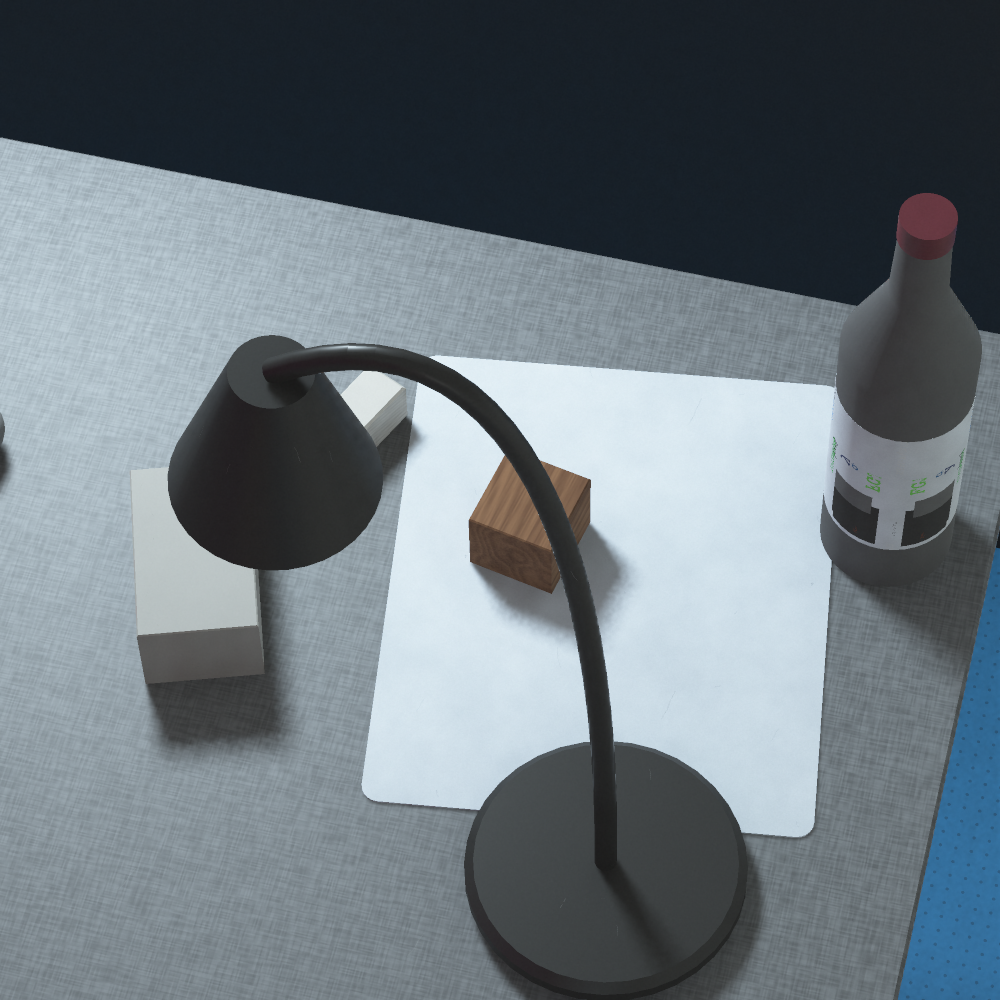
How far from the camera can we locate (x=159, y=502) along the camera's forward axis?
212.7 cm

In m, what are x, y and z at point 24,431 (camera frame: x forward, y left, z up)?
(2.219, 0.280, 0.040)

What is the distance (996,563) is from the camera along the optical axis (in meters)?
2.901

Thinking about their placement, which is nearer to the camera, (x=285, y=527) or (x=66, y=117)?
(x=285, y=527)

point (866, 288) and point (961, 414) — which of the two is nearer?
point (961, 414)

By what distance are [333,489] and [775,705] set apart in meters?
0.457

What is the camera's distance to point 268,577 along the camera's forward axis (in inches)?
85.14

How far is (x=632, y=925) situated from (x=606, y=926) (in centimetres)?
1.4

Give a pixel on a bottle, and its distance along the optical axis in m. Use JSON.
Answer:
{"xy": [902, 410], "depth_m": 2.001}

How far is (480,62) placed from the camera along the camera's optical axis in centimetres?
256.8

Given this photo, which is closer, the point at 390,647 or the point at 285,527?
the point at 285,527

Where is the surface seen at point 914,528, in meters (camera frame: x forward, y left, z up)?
(2.101, -0.231, -0.016)

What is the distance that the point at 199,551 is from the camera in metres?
2.110

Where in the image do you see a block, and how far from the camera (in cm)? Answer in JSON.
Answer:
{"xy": [519, 528], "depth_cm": 212.1}

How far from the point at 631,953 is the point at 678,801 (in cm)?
9.5

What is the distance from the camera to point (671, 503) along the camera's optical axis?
85.99 inches

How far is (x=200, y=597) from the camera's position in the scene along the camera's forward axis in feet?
6.868

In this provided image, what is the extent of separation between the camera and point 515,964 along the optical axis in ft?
6.605

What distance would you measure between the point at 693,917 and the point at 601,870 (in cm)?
5.7
